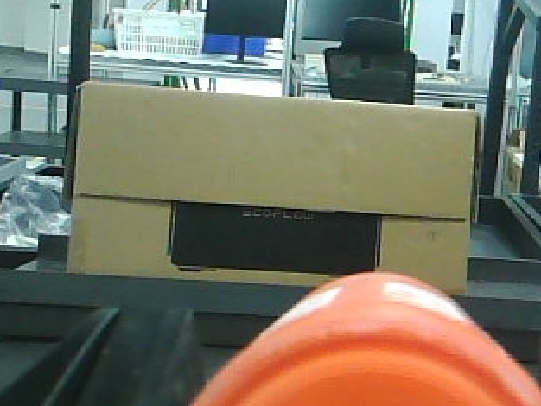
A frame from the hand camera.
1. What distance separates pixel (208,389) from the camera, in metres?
0.091 m.
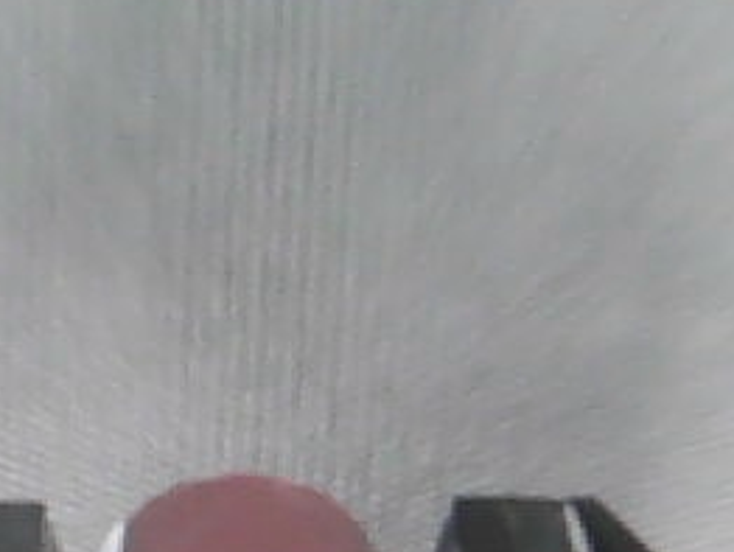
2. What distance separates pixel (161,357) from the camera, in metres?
0.181 m.
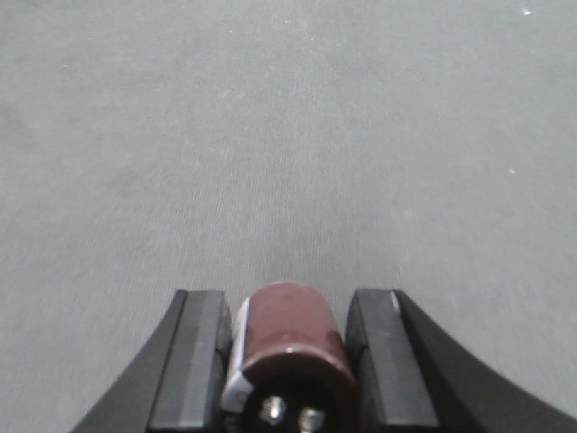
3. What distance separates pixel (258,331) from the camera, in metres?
0.100 m.
